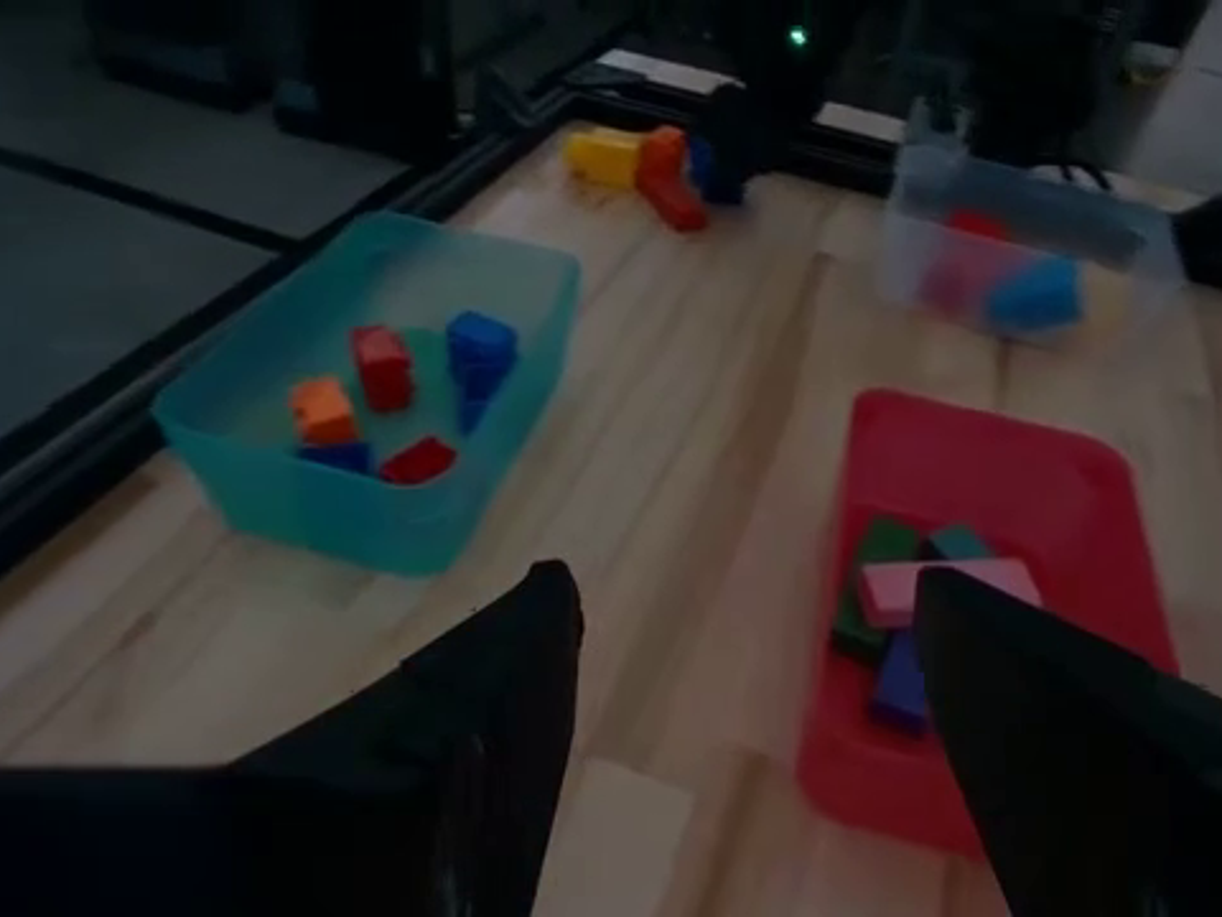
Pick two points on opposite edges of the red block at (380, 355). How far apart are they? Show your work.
Real size: about 4.3 cm
Opposite edges: (375, 326), (391, 409)
Apparent size = sqrt((391 - 375)^2 + (409 - 326)^2) = 85 px
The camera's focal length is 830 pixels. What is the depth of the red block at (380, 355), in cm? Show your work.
Depth = focal length * real size / apparent size = 830 * 4.3 / 85 = 42.0 cm
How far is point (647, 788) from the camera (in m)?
0.304
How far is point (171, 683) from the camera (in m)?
0.310
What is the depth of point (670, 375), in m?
0.480
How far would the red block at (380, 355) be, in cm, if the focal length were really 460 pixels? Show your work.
Depth = focal length * real size / apparent size = 460 * 4.3 / 85 = 23.3 cm
